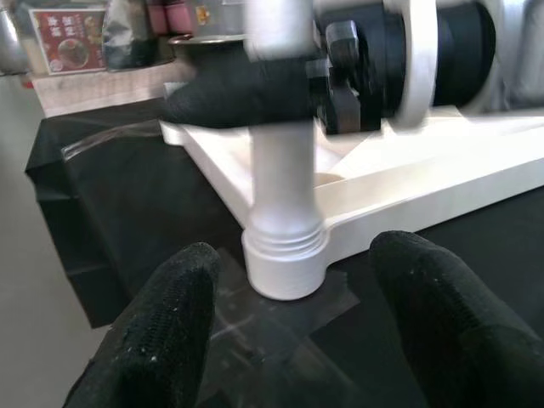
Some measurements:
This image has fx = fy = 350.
- depth order point (278, 291) vs point (253, 143) - farther: point (278, 291)
- viewer distance to point (444, 351): 6.6 cm
- Euclidean point (231, 344)–point (468, 250): 17.9 cm
